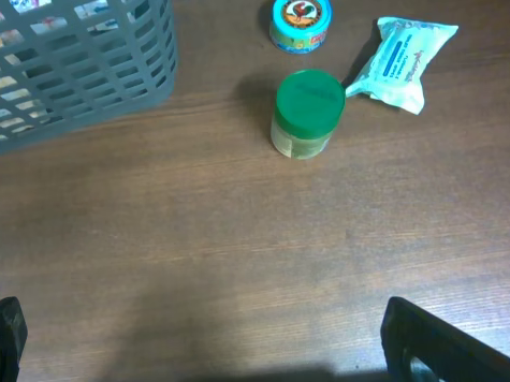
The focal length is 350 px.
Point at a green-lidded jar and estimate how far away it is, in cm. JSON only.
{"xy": [309, 102], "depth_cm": 33.6}
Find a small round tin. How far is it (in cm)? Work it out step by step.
Location: (302, 13)
Edges: (271, 24), (329, 24)
Size in the image = 329 - 271 = 58 px
Physical size: about 6.9 cm
Depth = focal length * physical size / size in the image = 350 * 6.9 / 58 = 41.6 cm
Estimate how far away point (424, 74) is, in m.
0.42
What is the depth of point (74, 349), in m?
0.38
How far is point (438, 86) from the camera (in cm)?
41.4
